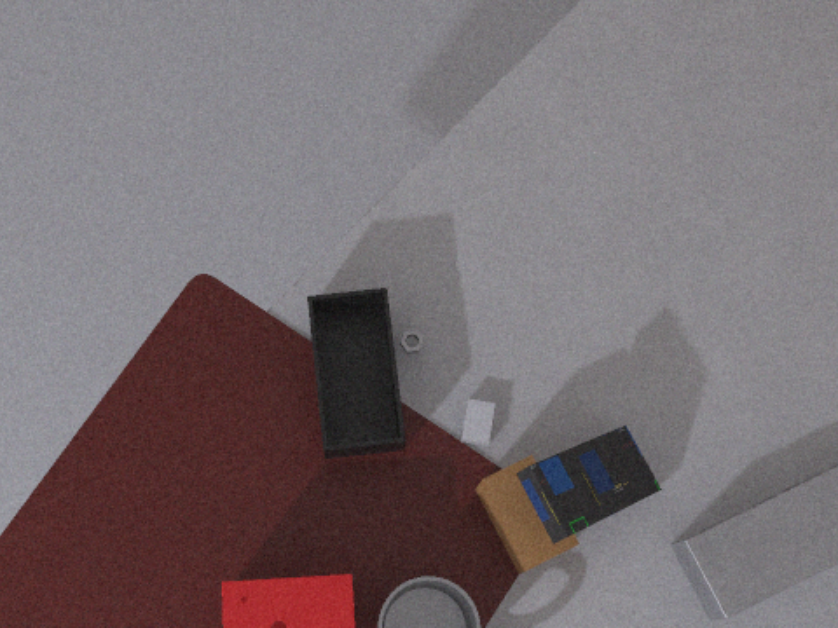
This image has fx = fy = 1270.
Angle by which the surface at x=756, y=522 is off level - 0°
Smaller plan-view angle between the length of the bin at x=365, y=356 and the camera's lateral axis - 83°
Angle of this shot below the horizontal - 75°
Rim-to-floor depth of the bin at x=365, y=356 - 1.9 inches
